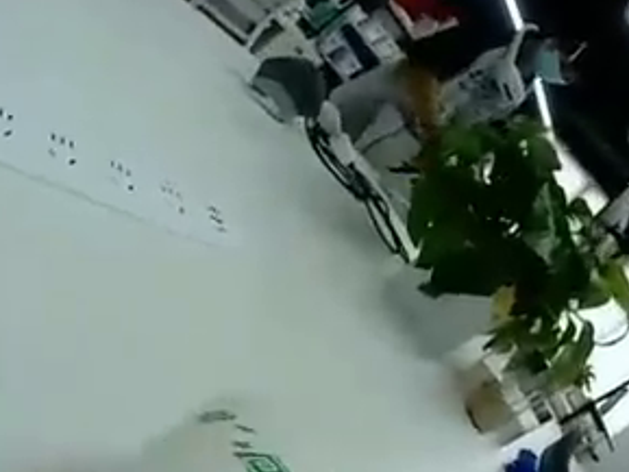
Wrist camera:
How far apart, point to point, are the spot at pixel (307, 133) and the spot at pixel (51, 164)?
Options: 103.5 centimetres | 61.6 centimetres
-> 61.6 centimetres
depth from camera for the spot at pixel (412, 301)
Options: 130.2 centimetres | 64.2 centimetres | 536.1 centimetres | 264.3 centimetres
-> 64.2 centimetres
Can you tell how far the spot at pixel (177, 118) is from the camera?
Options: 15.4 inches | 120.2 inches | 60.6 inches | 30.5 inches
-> 15.4 inches
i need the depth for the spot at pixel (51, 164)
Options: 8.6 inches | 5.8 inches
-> 8.6 inches
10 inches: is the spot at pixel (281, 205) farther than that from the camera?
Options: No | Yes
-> Yes
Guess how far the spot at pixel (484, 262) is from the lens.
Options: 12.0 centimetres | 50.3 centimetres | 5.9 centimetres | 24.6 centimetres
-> 50.3 centimetres
